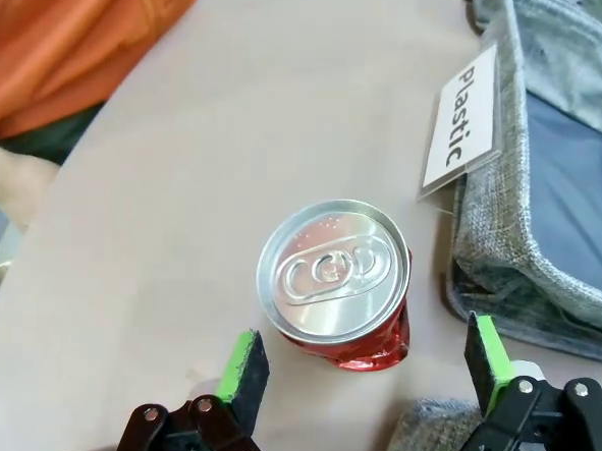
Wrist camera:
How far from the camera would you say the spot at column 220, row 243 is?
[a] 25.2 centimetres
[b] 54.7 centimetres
[a]
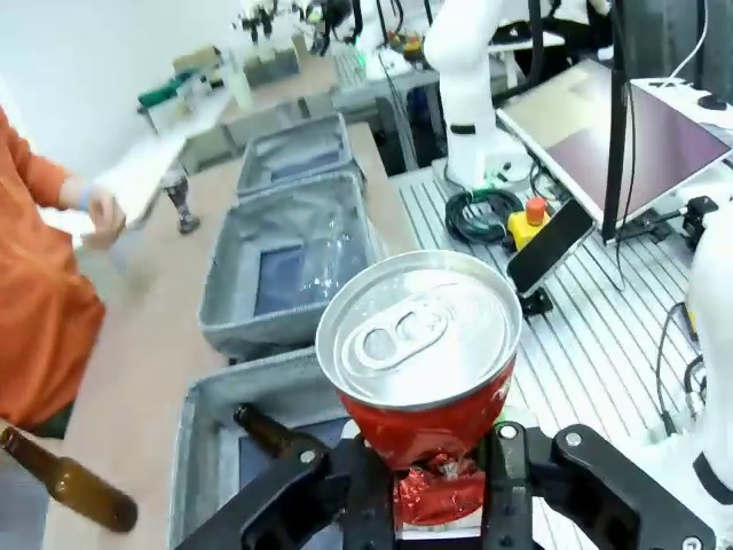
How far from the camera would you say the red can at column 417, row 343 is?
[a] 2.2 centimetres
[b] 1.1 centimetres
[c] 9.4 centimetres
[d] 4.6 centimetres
[c]
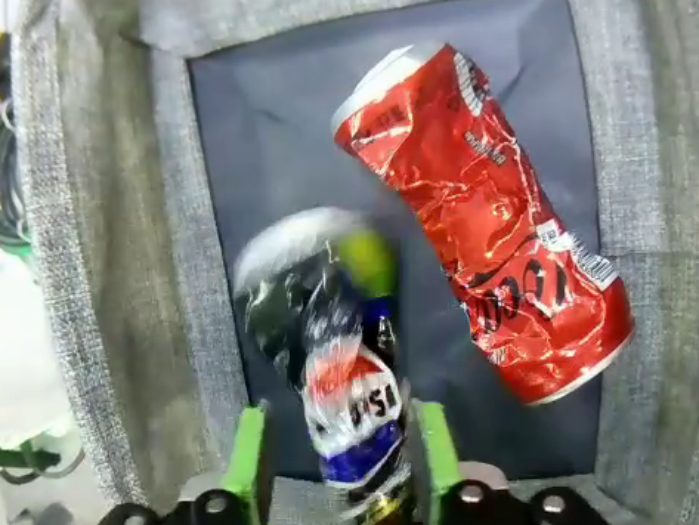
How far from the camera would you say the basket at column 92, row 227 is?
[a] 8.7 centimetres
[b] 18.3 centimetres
[b]
